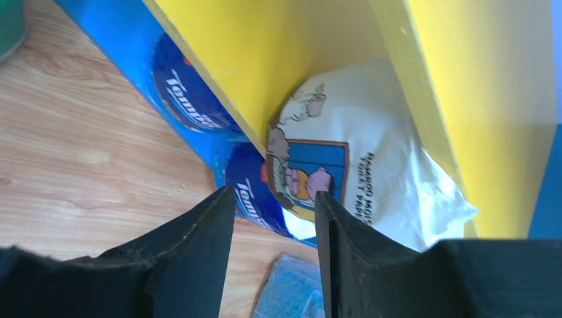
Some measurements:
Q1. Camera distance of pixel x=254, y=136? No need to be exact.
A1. approximately 9 in

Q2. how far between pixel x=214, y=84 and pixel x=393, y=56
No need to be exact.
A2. approximately 5 in

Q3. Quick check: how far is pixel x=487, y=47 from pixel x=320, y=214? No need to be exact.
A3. approximately 5 in

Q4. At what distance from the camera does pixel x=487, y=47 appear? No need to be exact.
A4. approximately 6 in

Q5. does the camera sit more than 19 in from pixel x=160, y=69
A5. no

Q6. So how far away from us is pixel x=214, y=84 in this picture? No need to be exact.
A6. approximately 8 in

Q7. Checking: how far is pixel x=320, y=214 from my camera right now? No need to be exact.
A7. approximately 4 in

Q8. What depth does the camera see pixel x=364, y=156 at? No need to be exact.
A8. approximately 7 in

